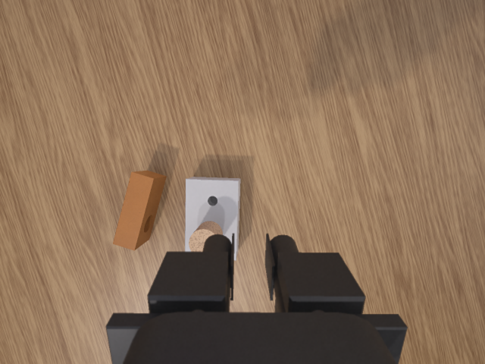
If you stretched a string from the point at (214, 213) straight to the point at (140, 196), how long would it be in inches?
2.5
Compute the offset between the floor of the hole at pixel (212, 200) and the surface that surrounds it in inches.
0.5
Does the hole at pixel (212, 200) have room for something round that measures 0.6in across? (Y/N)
N
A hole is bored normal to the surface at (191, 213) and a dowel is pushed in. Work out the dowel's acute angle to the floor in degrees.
90
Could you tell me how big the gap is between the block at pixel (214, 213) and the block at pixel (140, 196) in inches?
1.0
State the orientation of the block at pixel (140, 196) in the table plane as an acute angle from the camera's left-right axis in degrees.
73
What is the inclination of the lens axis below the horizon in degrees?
85
